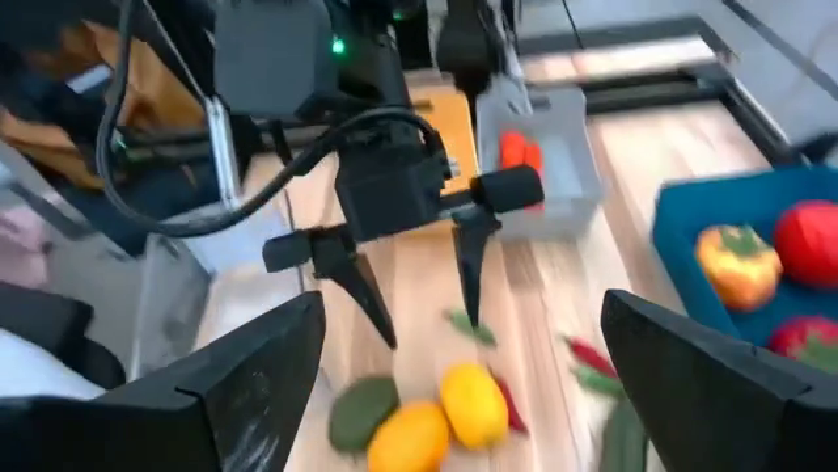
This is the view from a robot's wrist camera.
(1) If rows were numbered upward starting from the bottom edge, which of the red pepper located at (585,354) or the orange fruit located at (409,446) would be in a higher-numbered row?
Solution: the red pepper
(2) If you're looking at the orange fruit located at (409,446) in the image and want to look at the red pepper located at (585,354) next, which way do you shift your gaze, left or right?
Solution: right
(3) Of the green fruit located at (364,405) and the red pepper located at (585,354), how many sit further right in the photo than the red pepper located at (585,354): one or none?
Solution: none
